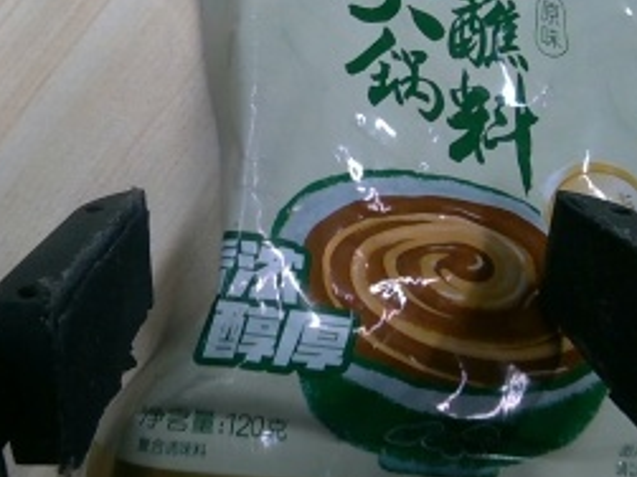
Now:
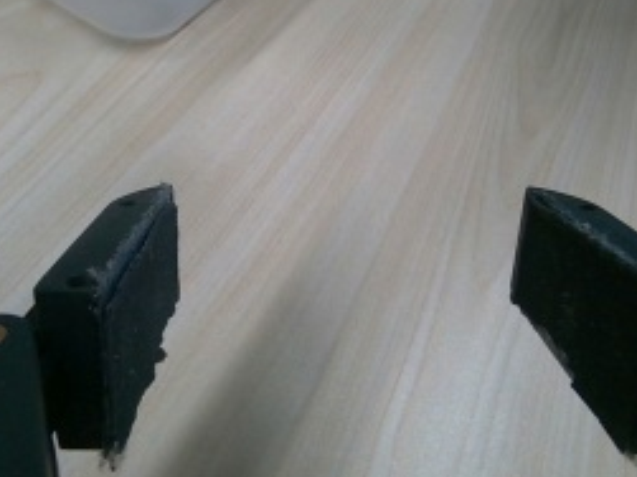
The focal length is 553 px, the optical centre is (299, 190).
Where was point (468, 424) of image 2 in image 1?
hidden
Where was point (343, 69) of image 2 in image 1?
out of view
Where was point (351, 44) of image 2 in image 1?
out of view
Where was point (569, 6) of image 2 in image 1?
out of view
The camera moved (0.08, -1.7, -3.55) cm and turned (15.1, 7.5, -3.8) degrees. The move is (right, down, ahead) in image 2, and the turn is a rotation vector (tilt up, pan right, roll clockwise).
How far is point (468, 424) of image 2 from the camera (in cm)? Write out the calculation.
Match in image 1: hidden, so can't triangulate
Depth ≈ 15.8 cm
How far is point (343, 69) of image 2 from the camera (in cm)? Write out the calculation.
Match in image 1: out of view, so can't triangulate
Depth ≈ 22.9 cm
